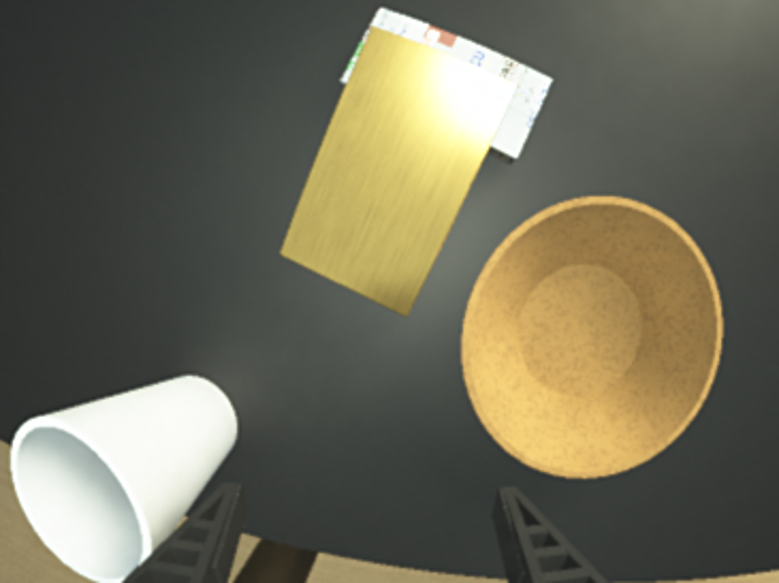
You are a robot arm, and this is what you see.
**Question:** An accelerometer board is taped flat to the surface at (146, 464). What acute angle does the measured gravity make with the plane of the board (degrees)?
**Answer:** 6

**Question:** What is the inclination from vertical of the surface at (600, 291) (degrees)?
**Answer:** 90

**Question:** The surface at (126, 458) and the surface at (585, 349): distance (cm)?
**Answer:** 19.4

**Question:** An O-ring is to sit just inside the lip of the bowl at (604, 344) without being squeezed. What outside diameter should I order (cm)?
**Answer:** 11.1

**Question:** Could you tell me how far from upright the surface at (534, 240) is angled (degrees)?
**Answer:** 38

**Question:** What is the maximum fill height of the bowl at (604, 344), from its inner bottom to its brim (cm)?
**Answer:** 3.1

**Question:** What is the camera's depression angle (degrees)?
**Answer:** 82

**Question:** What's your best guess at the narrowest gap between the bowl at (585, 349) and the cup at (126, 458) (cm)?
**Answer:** 11.4

